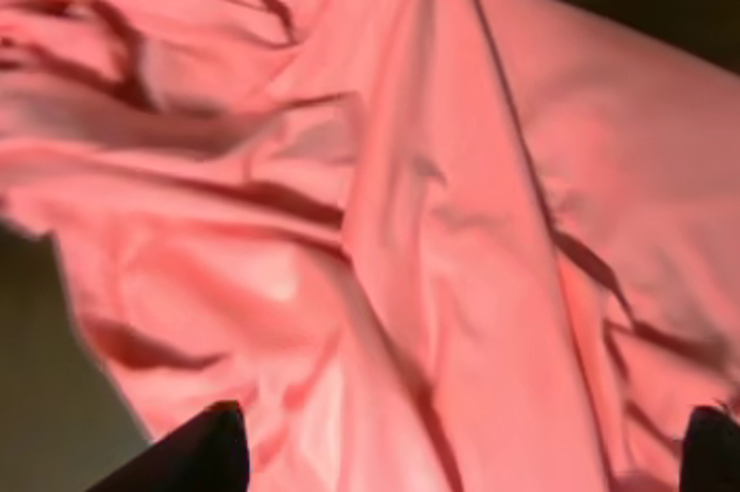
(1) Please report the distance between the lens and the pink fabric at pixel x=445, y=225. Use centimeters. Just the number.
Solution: 33.5
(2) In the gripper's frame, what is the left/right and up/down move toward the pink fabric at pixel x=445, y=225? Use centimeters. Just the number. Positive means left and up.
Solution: (1.1, -7.4)
